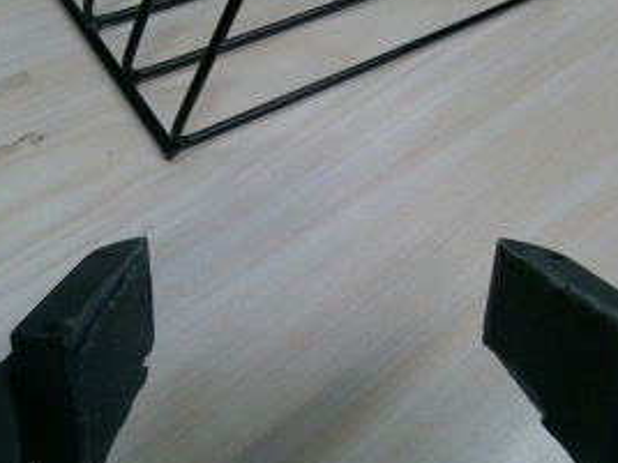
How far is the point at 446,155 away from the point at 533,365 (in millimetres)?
103

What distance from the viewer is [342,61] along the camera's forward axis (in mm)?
192

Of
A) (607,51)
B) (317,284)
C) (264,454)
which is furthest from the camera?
(607,51)

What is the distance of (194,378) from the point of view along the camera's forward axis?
126mm

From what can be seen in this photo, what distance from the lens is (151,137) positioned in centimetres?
16.0

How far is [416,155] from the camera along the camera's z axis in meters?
0.175

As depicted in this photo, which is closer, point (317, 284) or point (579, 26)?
point (317, 284)

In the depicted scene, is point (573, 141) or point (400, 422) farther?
point (573, 141)

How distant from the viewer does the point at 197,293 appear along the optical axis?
0.137 meters

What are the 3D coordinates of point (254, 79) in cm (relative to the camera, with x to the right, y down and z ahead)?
(-2.0, -5.5, 18.0)

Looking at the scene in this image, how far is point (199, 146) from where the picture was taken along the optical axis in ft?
0.532

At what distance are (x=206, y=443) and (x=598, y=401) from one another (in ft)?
0.280

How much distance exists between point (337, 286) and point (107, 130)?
8.9cm

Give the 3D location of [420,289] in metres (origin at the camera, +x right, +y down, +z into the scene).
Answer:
(0.033, 0.017, 0.150)

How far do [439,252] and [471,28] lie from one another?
0.110 metres

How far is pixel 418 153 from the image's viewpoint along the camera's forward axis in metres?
0.175

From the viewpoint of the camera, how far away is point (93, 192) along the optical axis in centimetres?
14.7

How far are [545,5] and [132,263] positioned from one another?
224mm

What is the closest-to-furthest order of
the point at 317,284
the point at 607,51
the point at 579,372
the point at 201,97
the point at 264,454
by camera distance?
the point at 579,372
the point at 264,454
the point at 317,284
the point at 201,97
the point at 607,51

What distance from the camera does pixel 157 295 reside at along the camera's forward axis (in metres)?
0.135

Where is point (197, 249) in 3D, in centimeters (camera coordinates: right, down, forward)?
(-3.3, 0.5, 14.4)

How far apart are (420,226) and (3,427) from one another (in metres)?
0.130

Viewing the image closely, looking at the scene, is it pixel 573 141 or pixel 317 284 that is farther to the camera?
pixel 573 141
